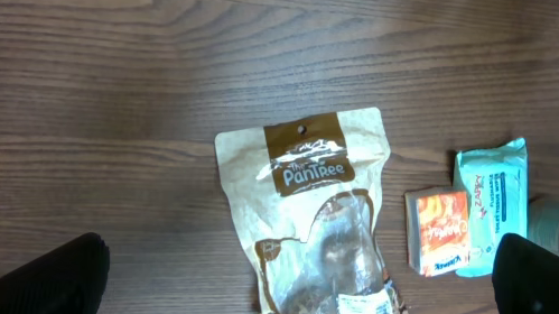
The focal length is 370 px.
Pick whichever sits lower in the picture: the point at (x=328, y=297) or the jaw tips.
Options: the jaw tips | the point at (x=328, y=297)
the point at (x=328, y=297)
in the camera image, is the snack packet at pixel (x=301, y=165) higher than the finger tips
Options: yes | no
yes
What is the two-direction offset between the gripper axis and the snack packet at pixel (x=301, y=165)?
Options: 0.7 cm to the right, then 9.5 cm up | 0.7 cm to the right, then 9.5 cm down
0.7 cm to the right, then 9.5 cm down
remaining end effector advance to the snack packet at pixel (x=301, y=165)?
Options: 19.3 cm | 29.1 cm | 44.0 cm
19.3 cm
